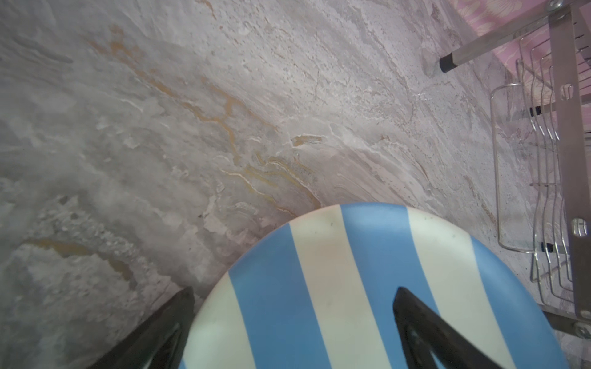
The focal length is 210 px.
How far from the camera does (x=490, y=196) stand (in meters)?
0.272

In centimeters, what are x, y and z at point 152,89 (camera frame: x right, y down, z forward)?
(-6.6, -4.0, 9.7)

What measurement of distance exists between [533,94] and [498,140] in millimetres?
179

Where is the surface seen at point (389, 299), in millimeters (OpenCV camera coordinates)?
(54, 62, 116)

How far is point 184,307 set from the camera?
8.7cm

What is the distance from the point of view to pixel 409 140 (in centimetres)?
19.4

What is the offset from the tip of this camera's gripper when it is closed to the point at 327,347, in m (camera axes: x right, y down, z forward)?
(0.018, 0.030, 0.013)

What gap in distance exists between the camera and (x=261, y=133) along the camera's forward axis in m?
0.122

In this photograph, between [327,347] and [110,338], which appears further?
[327,347]

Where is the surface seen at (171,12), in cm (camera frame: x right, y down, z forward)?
(-6.1, -7.8, 10.3)

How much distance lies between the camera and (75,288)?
0.081m

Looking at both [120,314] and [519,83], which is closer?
[120,314]

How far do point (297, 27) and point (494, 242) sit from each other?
337mm

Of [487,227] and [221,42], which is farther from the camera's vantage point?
[487,227]

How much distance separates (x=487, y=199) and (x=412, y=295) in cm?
27.0

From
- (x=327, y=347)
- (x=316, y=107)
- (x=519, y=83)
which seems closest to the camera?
(x=327, y=347)

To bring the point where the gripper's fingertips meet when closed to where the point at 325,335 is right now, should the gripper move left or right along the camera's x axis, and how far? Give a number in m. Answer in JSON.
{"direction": "right", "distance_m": 0.017}

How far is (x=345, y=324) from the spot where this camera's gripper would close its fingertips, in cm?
3.9

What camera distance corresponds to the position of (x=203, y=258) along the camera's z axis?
103mm

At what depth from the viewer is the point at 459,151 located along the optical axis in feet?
0.783

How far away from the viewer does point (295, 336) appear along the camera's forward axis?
103mm

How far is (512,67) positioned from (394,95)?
32.9cm

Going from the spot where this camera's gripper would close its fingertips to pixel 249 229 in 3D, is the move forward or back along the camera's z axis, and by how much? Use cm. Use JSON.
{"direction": "forward", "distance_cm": 2.1}

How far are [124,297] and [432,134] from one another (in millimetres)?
264

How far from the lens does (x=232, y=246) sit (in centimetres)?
11.0

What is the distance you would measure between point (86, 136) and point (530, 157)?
0.575m

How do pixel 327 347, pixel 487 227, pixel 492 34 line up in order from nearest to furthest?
pixel 327 347 < pixel 492 34 < pixel 487 227
